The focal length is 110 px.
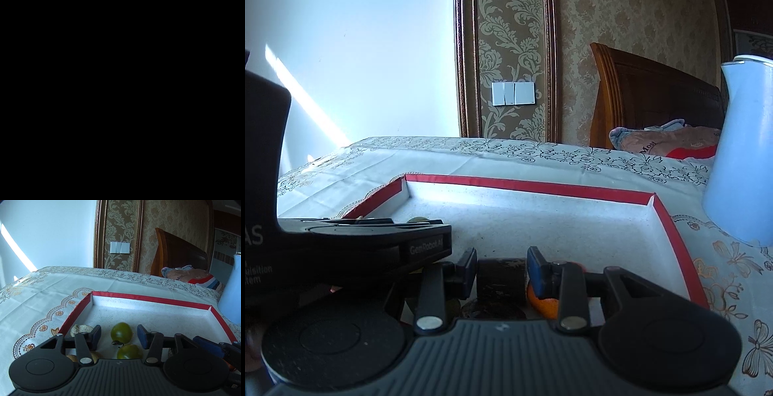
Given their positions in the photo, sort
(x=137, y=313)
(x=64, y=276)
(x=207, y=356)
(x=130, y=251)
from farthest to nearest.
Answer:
(x=130, y=251)
(x=64, y=276)
(x=137, y=313)
(x=207, y=356)

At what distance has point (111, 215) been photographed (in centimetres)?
65.2

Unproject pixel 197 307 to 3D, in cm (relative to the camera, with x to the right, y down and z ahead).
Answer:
(19.9, 1.8, 23.5)

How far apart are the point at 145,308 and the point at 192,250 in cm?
174.0

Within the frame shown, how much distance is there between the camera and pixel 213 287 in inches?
45.53

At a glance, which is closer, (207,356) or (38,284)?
(207,356)

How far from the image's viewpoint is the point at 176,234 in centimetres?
114.4

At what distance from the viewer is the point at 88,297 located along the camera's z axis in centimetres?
22.9

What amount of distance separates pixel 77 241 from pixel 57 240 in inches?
5.81

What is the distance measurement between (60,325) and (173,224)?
1511 millimetres

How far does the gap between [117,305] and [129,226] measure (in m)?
0.800

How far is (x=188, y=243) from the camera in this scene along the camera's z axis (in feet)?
4.141

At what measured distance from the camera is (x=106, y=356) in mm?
147

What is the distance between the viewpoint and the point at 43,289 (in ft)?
1.033

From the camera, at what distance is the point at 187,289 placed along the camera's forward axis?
414 millimetres

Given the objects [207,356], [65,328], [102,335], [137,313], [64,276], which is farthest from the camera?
[64,276]

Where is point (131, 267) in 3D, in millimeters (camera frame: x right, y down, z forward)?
(111, -291, 964)

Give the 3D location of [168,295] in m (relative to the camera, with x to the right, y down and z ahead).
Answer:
(0.161, -0.016, 0.343)

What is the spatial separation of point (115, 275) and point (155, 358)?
0.438 metres

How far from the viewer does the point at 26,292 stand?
28.5cm

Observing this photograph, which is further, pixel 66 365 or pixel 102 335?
pixel 102 335

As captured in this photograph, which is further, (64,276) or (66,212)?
(66,212)

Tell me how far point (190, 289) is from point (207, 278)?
1191 millimetres
